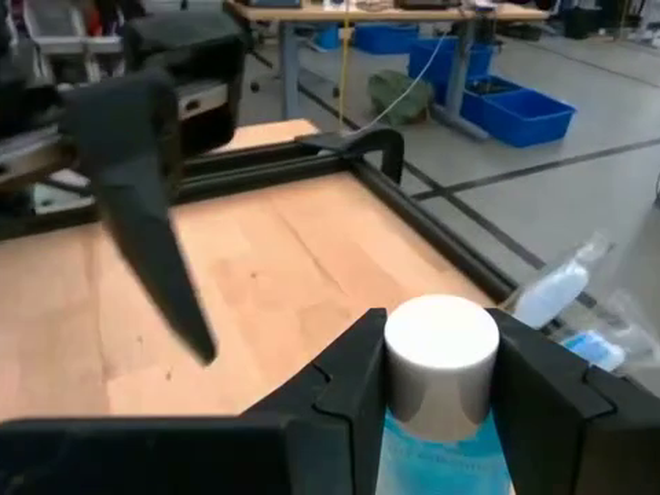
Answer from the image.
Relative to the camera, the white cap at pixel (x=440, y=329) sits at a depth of 8.7 centimetres.
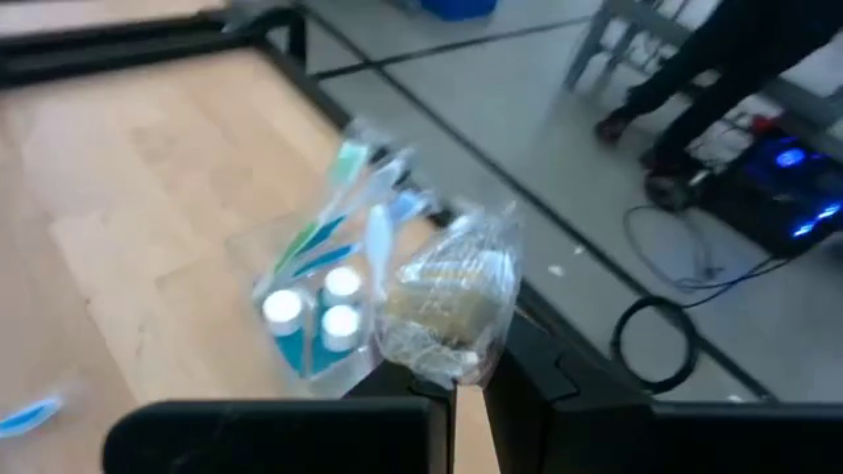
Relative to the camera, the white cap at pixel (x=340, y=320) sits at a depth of 26.5 centimetres.
